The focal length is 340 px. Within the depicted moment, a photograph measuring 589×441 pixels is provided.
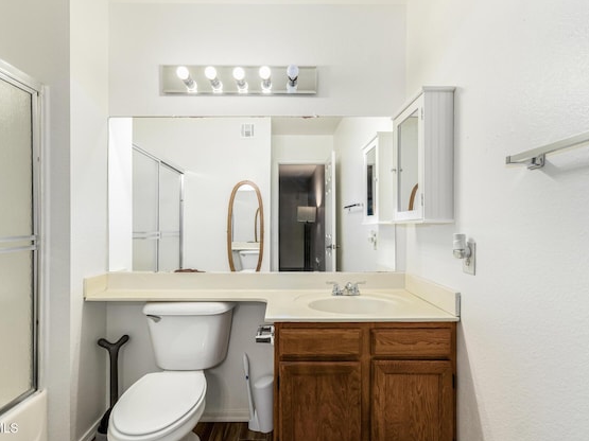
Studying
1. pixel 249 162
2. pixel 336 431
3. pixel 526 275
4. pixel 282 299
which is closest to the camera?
pixel 526 275

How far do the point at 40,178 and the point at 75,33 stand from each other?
0.76 m

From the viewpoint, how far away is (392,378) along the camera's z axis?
4.76 ft

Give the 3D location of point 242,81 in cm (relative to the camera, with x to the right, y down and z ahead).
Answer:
(-32, -84, 202)

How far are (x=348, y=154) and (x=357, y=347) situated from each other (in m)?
1.17

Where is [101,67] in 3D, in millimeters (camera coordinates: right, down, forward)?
(-1130, -896, 1934)

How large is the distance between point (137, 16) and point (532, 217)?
7.51 feet

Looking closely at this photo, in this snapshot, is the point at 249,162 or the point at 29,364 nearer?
the point at 29,364

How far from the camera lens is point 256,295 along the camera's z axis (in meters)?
1.90

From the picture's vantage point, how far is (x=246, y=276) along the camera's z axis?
2.09 metres

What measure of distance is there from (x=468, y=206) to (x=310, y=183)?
995 mm

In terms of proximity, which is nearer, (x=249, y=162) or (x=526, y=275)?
(x=526, y=275)

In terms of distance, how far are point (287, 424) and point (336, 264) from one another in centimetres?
94

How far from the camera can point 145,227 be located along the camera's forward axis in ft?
6.92

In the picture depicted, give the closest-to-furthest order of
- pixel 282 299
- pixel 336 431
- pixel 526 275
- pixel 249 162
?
pixel 526 275, pixel 336 431, pixel 282 299, pixel 249 162

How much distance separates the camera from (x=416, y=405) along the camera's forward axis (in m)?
1.45

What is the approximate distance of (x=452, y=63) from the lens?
1.52 metres

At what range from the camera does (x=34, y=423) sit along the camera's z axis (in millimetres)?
1550

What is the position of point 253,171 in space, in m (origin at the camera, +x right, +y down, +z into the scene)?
(-0.27, -0.32, 2.16)

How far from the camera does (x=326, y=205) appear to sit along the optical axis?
2.15 metres

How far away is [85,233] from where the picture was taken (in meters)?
1.79

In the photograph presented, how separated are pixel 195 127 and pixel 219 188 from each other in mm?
399

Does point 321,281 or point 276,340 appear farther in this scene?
point 321,281
